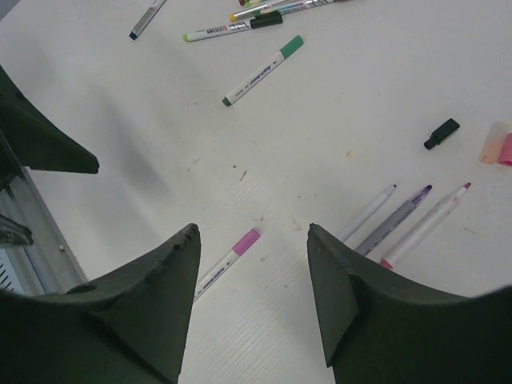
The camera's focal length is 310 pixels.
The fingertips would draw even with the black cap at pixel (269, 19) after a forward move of 0.344 m.
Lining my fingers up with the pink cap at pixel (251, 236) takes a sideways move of 0.005 m to the left.
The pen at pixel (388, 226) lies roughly 0.193 m from the fingertips.
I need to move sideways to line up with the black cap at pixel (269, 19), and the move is 0.016 m to the right.
